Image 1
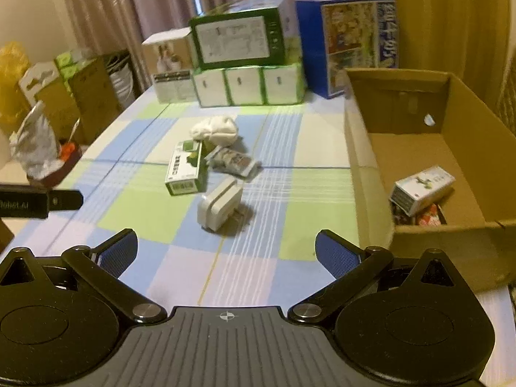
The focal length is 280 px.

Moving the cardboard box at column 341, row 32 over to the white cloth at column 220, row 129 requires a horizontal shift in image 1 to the left.
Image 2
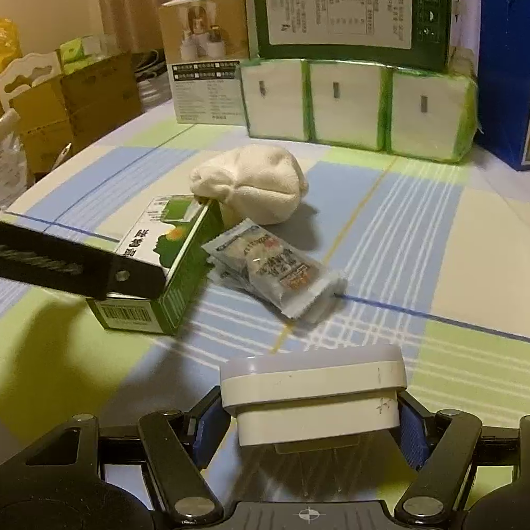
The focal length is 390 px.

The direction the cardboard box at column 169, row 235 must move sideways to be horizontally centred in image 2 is right.
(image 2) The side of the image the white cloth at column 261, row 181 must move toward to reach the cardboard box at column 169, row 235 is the left.
